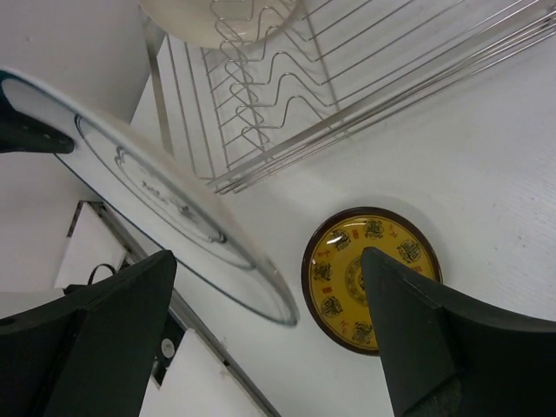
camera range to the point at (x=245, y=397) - 17.6 inches
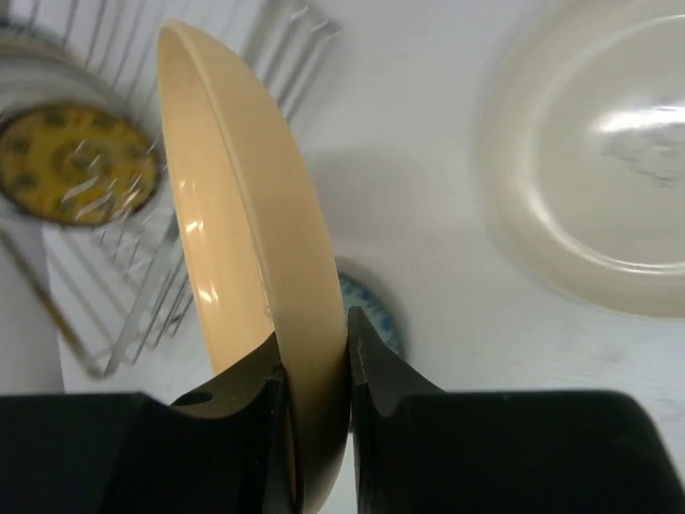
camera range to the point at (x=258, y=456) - 2.3 inches
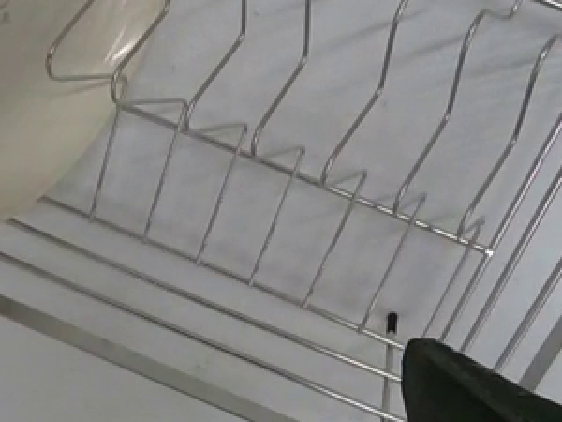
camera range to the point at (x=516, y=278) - 15.0 inches
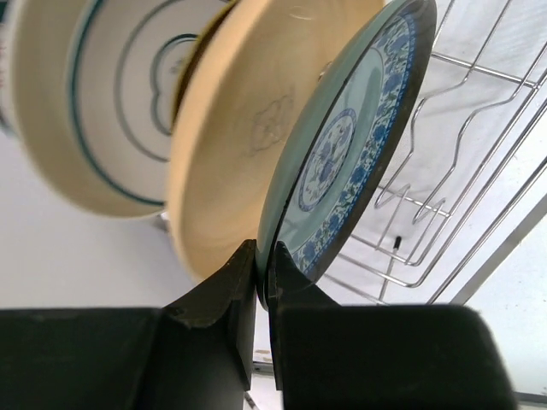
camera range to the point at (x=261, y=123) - 7.7 inches
